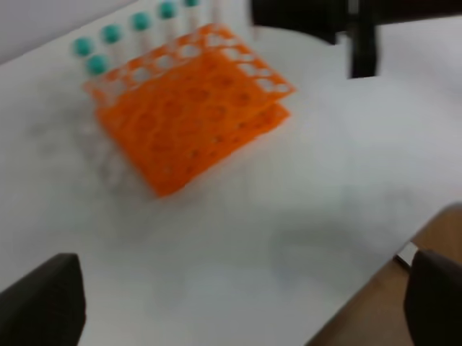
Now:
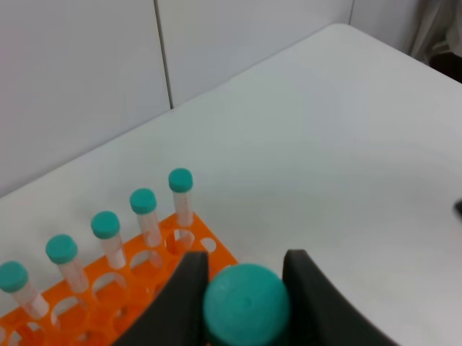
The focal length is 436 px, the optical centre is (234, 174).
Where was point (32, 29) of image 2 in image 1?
out of view
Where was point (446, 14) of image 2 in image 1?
out of view
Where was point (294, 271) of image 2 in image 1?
on the gripper
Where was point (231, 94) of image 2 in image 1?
out of view
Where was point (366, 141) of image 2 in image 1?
out of view
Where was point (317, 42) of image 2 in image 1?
out of view
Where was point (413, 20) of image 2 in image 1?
out of view
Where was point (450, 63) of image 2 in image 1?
out of view
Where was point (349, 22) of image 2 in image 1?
out of view
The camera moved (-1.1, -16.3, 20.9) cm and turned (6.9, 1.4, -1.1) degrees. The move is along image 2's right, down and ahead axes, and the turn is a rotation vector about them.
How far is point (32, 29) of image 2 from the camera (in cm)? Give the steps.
Same point in image 1: out of view, so can't triangulate
Estimated depth ≈ 41.6 cm
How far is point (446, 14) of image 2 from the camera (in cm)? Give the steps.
Same point in image 1: out of view, so can't triangulate
Estimated depth ≈ 105.5 cm
